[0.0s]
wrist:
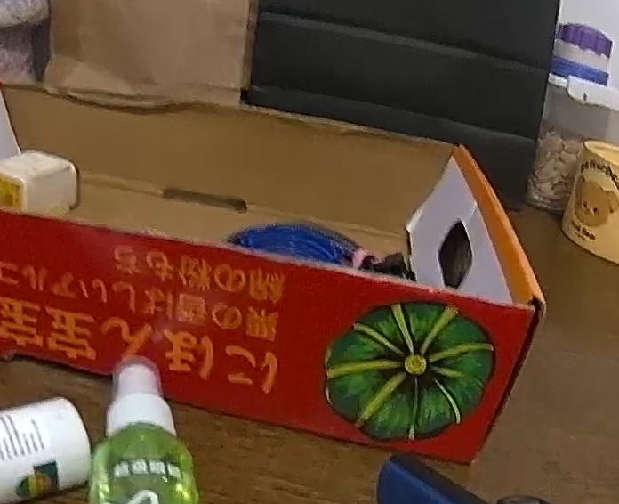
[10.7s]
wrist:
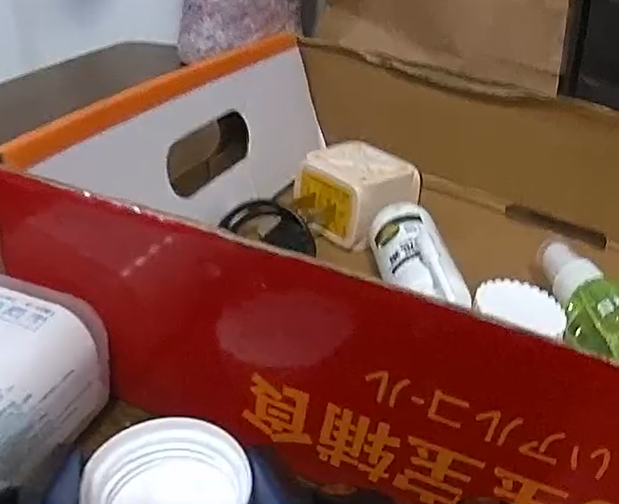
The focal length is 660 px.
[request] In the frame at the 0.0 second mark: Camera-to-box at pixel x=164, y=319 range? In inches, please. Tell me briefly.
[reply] Somewhere near 9.0 inches.
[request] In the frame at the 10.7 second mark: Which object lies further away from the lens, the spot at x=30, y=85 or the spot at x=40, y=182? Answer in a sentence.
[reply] The farther one is the spot at x=30, y=85.
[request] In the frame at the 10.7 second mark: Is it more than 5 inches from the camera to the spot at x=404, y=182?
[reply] yes
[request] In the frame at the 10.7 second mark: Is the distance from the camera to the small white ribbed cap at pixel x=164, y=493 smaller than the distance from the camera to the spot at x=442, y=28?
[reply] yes
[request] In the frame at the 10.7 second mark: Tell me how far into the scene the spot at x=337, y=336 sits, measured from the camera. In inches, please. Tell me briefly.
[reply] Maybe 5.8 inches.
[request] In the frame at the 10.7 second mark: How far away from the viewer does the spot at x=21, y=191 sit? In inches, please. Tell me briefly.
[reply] Roughly 6.6 inches.
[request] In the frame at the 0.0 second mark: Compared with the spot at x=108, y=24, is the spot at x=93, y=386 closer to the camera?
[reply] yes
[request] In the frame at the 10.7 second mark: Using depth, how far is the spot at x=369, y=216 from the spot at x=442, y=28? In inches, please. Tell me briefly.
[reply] Looks like 10.8 inches.
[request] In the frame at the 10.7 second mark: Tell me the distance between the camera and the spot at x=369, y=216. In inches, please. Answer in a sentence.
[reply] That's 11.2 inches.
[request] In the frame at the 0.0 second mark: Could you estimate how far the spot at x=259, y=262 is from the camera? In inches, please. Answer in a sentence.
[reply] That's 8.5 inches.
